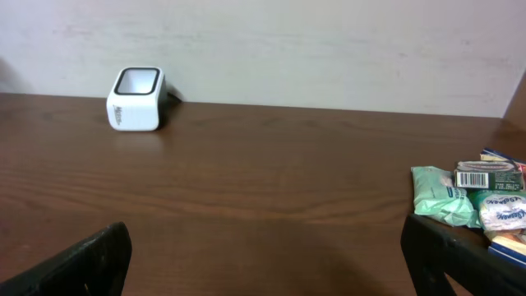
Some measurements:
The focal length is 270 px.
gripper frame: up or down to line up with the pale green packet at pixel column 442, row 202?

down

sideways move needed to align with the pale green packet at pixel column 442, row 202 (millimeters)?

right: 218 mm

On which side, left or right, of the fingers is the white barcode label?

right

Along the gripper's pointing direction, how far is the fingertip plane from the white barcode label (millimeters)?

214 mm

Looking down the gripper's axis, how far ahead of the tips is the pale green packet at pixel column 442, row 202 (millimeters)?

192 mm

